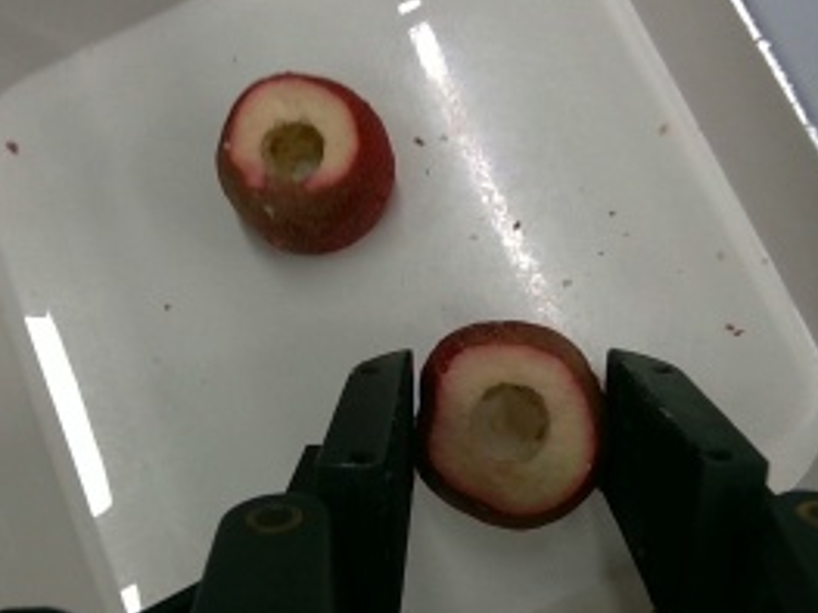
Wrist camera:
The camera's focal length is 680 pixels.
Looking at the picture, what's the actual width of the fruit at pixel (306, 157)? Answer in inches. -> 1.2
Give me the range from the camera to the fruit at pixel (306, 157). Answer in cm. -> 11.1
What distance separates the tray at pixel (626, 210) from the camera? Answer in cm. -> 12.2
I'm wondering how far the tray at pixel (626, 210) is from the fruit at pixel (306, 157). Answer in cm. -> 5.7
